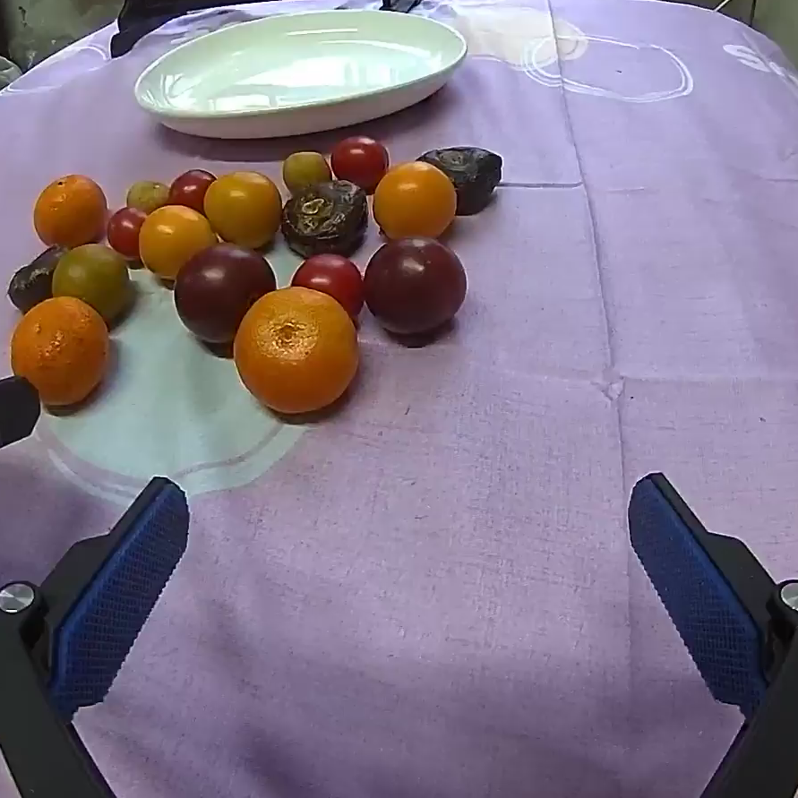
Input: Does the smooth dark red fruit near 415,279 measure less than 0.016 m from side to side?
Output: No.
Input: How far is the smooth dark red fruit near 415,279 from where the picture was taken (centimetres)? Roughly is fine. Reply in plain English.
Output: The smooth dark red fruit near 415,279 has a depth from the camera of 20 cm.
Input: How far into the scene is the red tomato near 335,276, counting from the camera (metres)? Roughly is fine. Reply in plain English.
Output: Measured from the camera, the red tomato near 335,276 is 0.21 m away.
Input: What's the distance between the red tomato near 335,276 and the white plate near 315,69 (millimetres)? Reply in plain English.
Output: The segment joining the red tomato near 335,276 and the white plate near 315,69 has a length of 289 mm.
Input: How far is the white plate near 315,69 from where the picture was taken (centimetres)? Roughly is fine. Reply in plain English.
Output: From where the picture was taken, the white plate near 315,69 is about 42 cm away.
